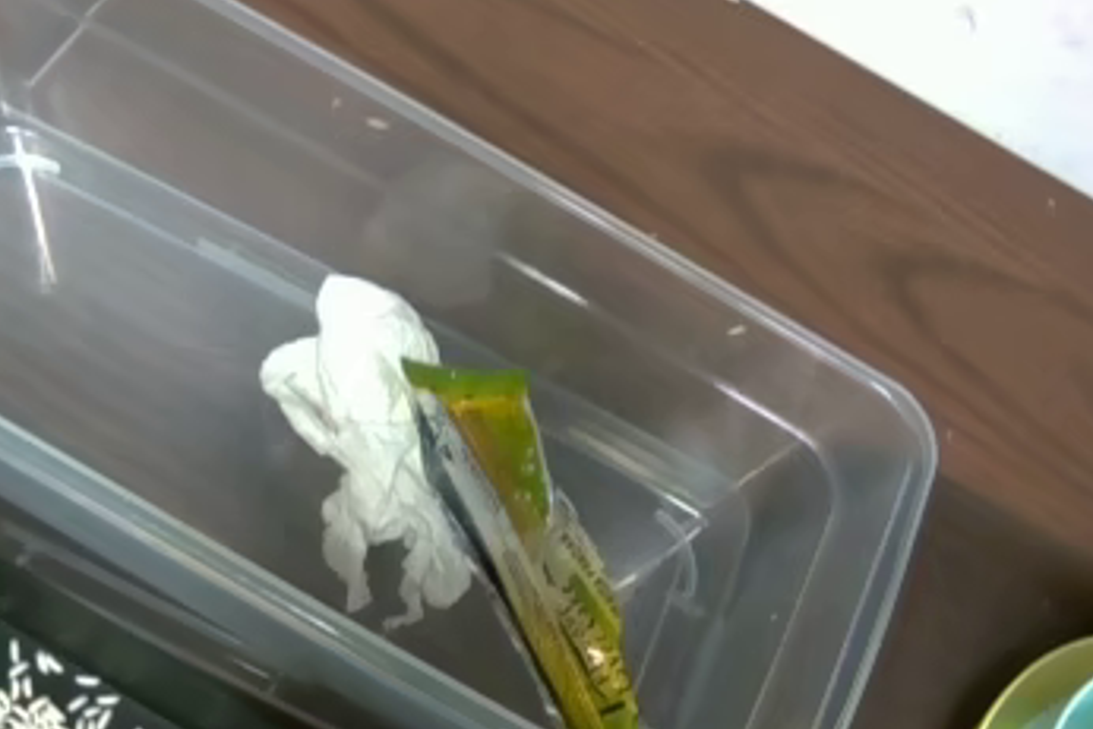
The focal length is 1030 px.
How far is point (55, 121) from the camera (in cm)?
34.7
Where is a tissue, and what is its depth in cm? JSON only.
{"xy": [333, 383], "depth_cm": 30.7}
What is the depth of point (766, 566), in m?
0.317
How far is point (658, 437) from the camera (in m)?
0.349
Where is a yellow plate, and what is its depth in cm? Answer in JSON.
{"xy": [1056, 676], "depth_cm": 34.2}
